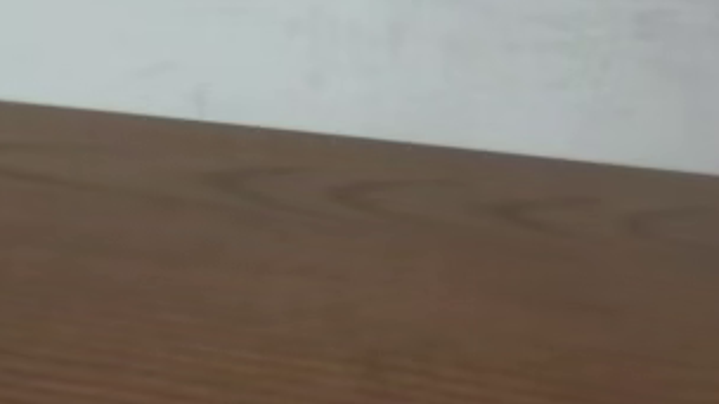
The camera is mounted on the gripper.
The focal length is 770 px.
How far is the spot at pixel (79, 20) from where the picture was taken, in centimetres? 56.5 centimetres
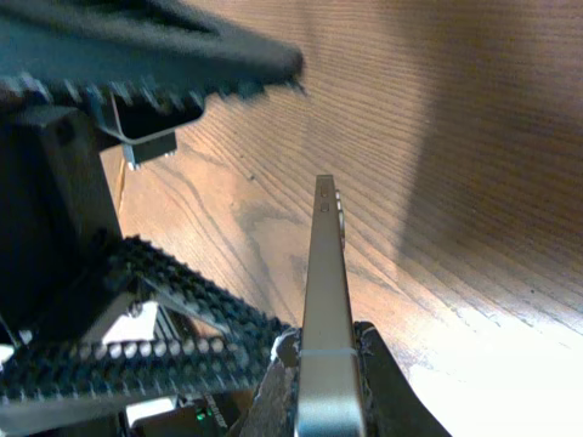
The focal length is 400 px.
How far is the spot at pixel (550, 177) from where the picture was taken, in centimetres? 16.2 centimetres
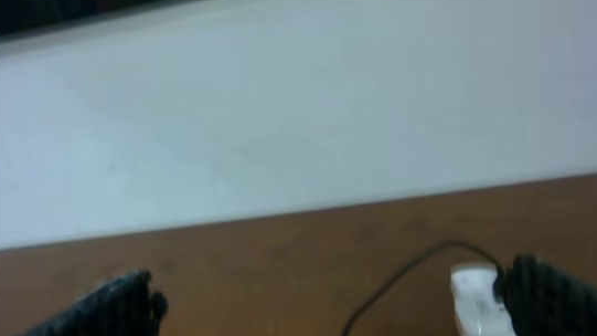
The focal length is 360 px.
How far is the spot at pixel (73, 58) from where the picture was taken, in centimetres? 57.5 centimetres
